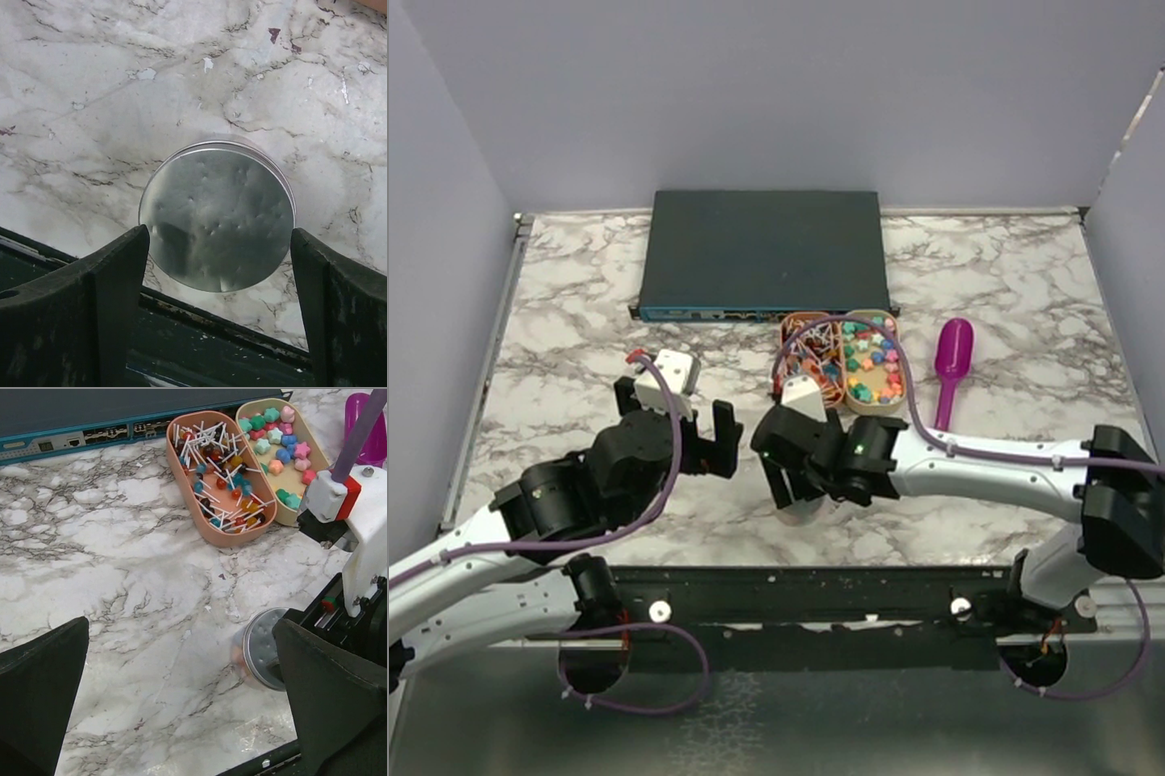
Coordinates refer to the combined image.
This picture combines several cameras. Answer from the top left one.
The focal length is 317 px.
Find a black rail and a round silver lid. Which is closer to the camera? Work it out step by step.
Black rail: pixel (212, 322), depth ≈ 26.5 cm
Round silver lid: pixel (218, 214), depth ≈ 16.4 cm
Comparison: 16.4 < 26.5
Closer: round silver lid
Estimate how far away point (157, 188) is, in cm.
16.1
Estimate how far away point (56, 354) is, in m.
0.072
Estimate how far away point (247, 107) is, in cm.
21.4
